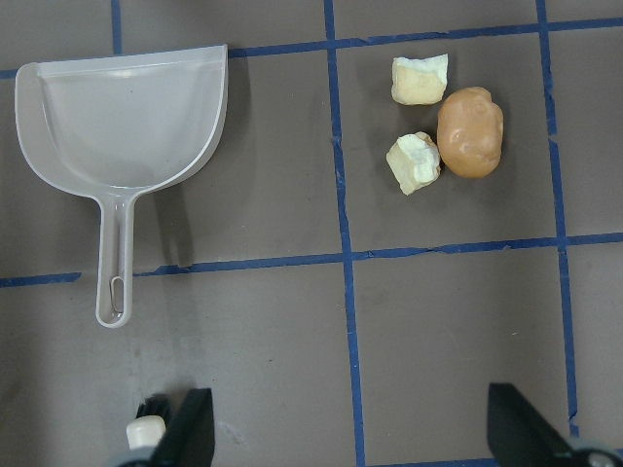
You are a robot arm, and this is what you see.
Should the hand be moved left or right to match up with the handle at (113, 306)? left
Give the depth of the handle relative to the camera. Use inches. 16.9 inches
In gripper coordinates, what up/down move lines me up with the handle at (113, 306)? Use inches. 1.4 inches down
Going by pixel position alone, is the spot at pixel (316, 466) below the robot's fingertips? yes
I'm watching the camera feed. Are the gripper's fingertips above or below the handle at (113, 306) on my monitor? below
